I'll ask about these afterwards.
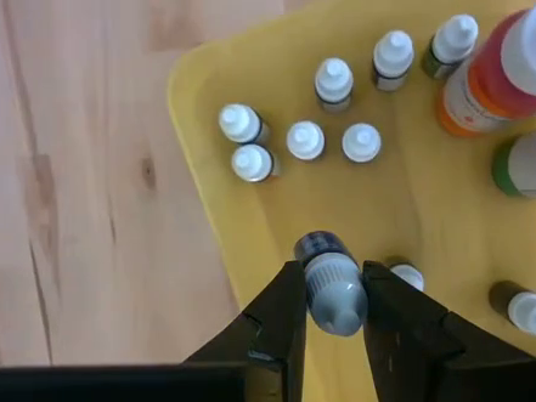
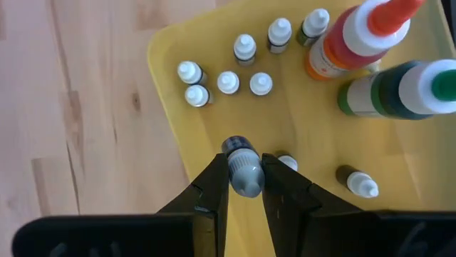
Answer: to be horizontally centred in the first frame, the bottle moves left.
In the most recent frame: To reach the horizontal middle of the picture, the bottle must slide left.
